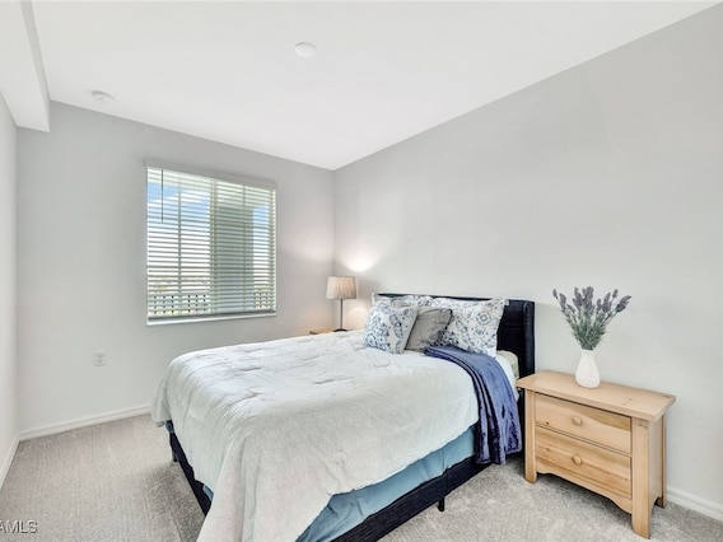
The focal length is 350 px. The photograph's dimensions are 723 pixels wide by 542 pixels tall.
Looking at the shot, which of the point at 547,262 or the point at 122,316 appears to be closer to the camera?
the point at 547,262

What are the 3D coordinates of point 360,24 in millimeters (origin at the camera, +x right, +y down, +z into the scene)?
(-6, -1399, 1995)

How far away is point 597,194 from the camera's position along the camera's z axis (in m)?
2.33

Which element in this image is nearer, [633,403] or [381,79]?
[633,403]

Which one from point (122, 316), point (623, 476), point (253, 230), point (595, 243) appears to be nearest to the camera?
point (623, 476)

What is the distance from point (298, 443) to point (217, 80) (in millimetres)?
2517

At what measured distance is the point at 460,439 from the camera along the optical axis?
2.06m

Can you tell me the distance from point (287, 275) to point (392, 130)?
6.77 feet

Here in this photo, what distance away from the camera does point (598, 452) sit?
1.92 metres

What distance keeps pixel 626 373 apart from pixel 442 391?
1207 millimetres

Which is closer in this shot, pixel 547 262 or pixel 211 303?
pixel 547 262

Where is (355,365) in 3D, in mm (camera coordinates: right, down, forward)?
(-38, 590, 2179)

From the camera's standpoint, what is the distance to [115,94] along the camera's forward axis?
2742 millimetres

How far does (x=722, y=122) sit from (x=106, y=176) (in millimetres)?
4346

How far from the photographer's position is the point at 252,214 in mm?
4012

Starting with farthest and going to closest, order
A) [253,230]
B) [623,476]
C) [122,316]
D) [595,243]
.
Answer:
[253,230] > [122,316] > [595,243] > [623,476]

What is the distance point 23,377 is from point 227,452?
2.54 m

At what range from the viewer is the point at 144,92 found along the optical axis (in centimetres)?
271

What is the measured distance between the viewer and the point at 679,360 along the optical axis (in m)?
2.01

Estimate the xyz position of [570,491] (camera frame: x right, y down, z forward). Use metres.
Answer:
(1.24, 1.31, 2.11)

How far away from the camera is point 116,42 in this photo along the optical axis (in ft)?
7.00

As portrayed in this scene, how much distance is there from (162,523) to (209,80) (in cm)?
281

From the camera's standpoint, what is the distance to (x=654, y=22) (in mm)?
2029
